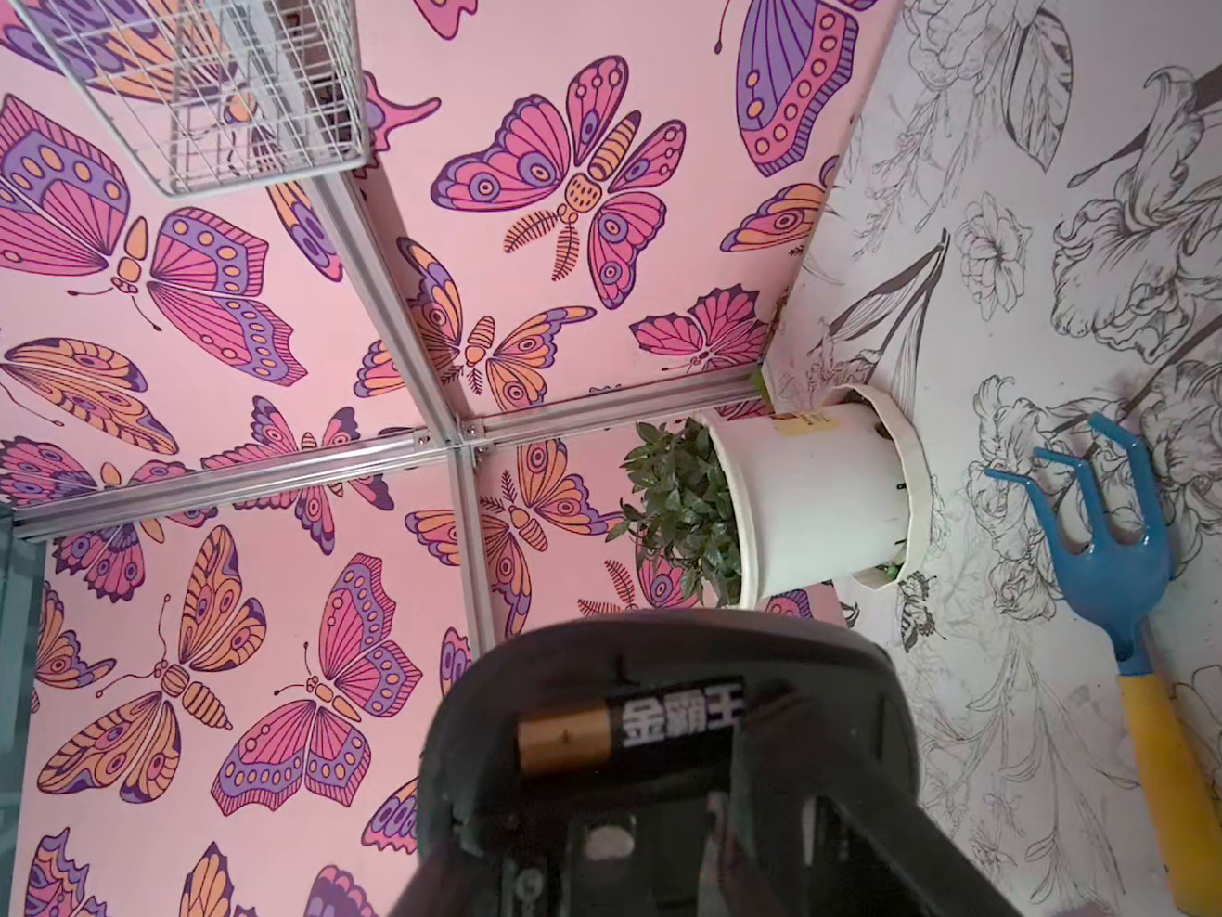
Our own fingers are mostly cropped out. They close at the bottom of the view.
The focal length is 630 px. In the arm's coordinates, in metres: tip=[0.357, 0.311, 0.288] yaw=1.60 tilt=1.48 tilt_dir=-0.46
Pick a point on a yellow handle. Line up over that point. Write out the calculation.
Yellow handle: at (1185, 819)
Where the gripper would land: right of the image
Error right in the image ≈ 0.123 m, after correcting for the viewing angle (in raw pixels, the point is left of the landing spot)
Error up in the image ≈ -0.195 m
Image right, in the arm's axes = (cos(yaw), sin(yaw)) = (cos(1.60), sin(1.60)) = (-0.029, 1.000)
Image up, in the arm's axes = (-sin(yaw), cos(yaw)) = (-1.000, -0.029)
Move = error right × image right + error up × image up = 0.123 × (-0.029, 1.000) + (-0.195) × (-1.000, -0.029) = (0.191, 0.129) m
New position = tip + move = (0.357, 0.311) + (0.191, 0.129) = (0.548, 0.440) m
Length of the move = √(0.191² + 0.129²) = 0.230 m
Lined up before the move (within 0.02 m)? 0.230 ≥ 0.02, so no
